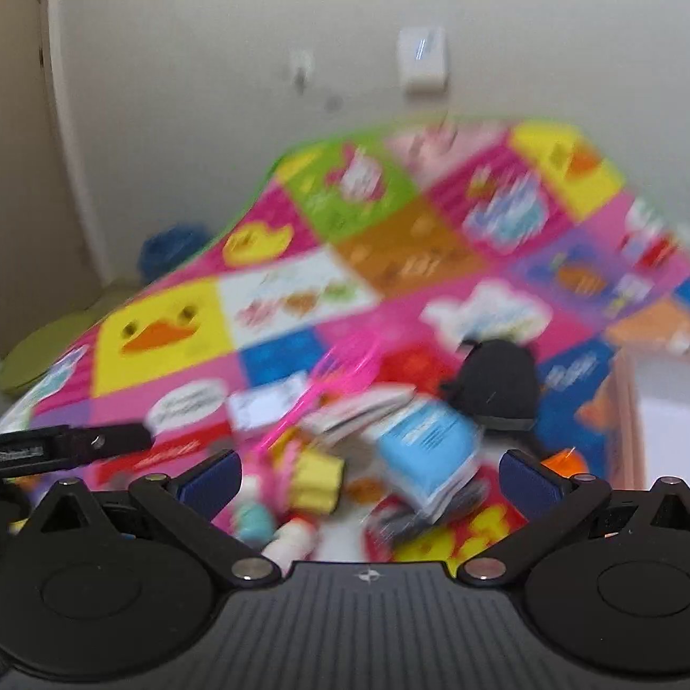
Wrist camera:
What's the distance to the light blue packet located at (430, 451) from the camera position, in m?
0.255
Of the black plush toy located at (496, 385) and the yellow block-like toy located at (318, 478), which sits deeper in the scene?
black plush toy
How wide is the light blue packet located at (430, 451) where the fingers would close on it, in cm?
7.4
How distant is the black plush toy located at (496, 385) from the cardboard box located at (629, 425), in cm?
11.1
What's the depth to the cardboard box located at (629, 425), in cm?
24.2
